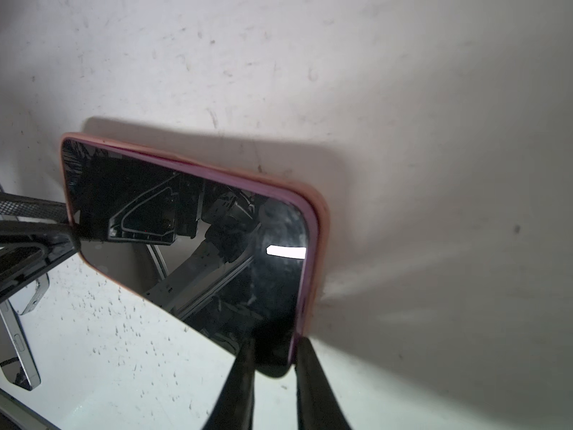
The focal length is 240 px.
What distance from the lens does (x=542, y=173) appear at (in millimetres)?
66

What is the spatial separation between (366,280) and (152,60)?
0.122m

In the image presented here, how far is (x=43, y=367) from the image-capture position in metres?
0.230

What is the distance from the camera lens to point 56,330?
20.1 centimetres

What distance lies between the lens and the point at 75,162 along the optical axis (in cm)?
12.1

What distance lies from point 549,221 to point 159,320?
17.4 cm

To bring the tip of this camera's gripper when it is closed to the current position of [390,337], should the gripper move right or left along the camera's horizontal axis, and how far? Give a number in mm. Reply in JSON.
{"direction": "right", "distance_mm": 44}

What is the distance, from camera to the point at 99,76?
0.377 ft

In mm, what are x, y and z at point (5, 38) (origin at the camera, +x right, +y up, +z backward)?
(-173, 101, -139)

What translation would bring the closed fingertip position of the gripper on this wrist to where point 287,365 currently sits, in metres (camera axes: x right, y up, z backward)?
(0.006, -0.007, -0.003)

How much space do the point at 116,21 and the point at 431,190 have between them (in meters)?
0.144

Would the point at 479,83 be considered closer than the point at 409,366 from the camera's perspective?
Yes

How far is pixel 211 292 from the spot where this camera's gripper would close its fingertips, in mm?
35

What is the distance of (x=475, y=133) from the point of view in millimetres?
69

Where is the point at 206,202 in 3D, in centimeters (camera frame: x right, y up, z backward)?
(-3.3, 0.5, -9.8)

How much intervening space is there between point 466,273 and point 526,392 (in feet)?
0.129

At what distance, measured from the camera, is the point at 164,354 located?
0.147 m

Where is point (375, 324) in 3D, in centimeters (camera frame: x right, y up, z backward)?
(3.3, -3.8, -9.3)

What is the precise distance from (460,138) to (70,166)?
0.570ft

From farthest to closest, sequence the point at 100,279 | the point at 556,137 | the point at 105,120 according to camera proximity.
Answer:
the point at 100,279
the point at 105,120
the point at 556,137

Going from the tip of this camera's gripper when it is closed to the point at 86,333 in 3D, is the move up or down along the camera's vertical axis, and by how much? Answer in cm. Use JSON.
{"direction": "down", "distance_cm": 3.7}

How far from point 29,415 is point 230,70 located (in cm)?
44.3

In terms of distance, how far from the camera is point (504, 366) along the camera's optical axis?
0.080 metres

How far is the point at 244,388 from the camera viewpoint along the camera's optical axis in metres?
0.068

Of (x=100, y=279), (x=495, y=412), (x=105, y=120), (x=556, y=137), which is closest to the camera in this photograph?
(x=556, y=137)

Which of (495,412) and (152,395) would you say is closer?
(495,412)

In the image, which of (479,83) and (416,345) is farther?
(416,345)
